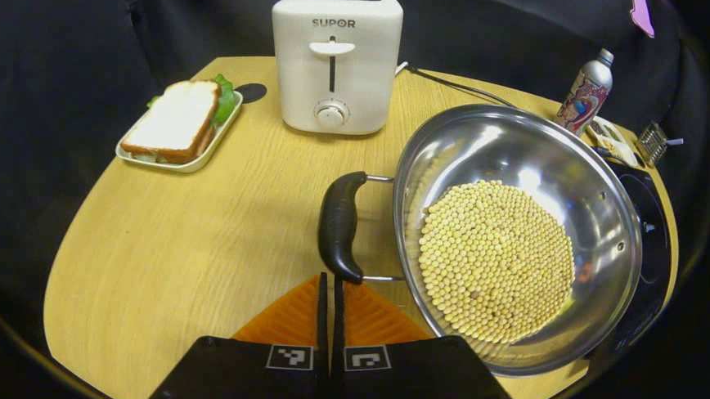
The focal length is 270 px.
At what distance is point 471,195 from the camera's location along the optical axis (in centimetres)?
23.4

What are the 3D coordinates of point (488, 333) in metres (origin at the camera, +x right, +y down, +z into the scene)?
(0.102, 0.119, 0.156)

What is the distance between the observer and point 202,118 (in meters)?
0.23

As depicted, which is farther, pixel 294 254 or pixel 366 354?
pixel 294 254

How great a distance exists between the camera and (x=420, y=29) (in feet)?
1.32

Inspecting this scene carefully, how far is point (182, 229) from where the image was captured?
19.5cm

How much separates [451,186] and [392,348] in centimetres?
19.2

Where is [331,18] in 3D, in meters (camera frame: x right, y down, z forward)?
(-0.016, -0.158, 0.156)

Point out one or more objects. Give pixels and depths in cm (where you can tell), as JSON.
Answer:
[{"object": "steel pot", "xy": [536, 196], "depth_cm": 24.1}, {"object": "wooden table", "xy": [185, 253], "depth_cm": 18.3}, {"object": "black induction cooktop", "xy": [651, 237]}, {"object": "tray", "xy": [193, 165], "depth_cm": 21.7}, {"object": "bottle", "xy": [586, 94]}, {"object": "white toaster", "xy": [336, 61], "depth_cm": 19.1}]

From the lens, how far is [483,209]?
0.743 feet

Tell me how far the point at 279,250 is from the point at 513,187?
0.24 m

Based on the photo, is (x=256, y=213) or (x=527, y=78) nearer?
(x=256, y=213)

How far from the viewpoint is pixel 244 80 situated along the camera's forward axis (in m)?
0.33

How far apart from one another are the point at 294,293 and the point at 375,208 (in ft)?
0.41

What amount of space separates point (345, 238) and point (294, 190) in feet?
0.38

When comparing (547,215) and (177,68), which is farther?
(177,68)

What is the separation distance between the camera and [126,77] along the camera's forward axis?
0.34 metres

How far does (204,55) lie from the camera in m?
0.42
